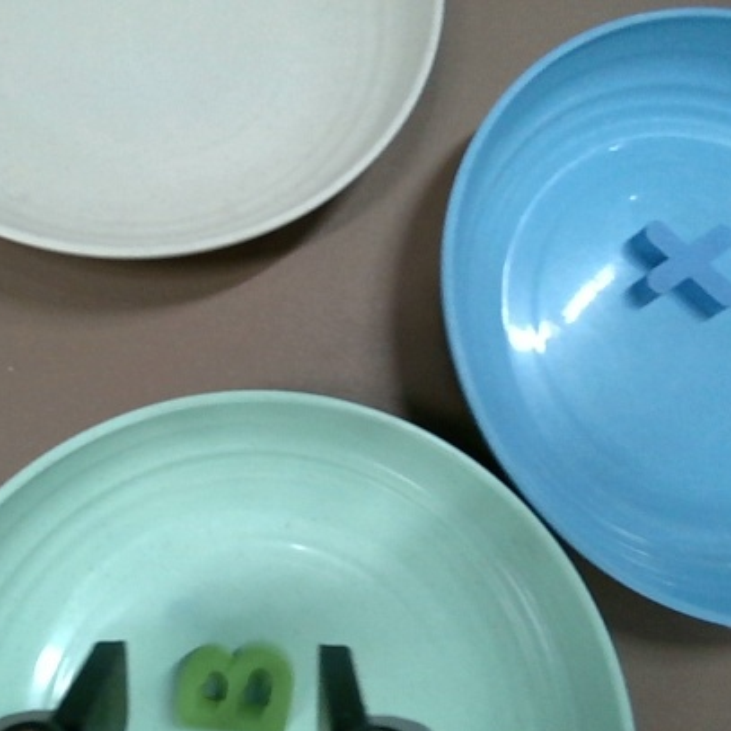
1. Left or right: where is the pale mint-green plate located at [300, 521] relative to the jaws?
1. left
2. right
2
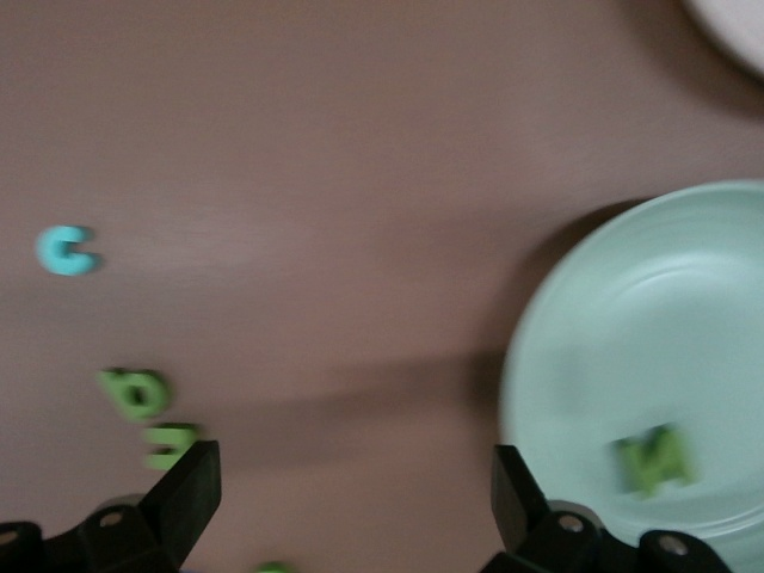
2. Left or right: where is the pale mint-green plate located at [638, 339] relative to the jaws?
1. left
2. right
2
